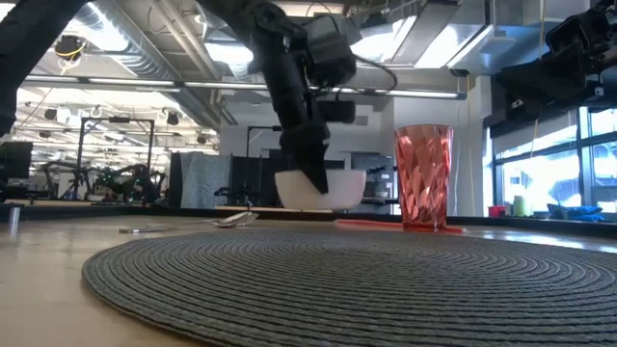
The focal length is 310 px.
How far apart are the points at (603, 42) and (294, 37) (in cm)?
36.8
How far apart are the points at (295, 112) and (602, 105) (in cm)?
38.1
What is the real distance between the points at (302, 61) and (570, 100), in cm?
35.2
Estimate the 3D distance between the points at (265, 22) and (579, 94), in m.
0.40
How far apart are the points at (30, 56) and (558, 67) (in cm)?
64.7
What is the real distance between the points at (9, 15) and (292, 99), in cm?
35.7
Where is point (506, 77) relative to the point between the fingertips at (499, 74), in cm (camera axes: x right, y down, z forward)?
0.4, 0.6, -0.7
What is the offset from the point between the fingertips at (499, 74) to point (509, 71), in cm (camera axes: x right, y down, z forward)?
0.5, 0.0, -1.0
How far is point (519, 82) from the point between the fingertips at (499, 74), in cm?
2.3
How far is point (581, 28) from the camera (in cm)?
37.3
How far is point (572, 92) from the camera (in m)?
0.35
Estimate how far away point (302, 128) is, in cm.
37.8
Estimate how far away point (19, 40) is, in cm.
38.1
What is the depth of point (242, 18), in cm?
42.8
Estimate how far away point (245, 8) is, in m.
0.43
